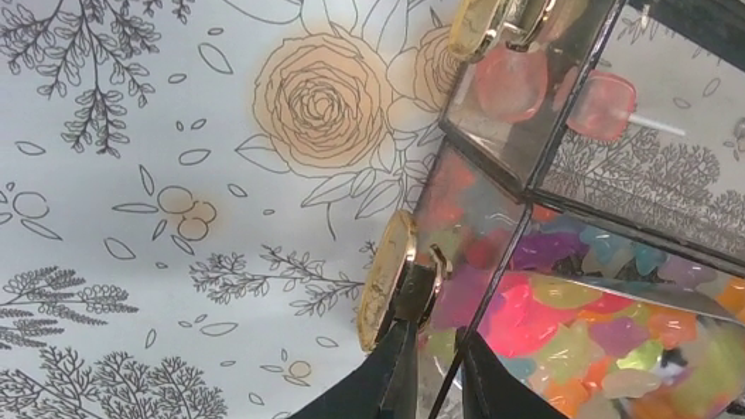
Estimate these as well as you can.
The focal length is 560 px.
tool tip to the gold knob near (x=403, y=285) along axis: 10 millimeters
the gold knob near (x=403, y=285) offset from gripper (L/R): Left by 9 millimeters
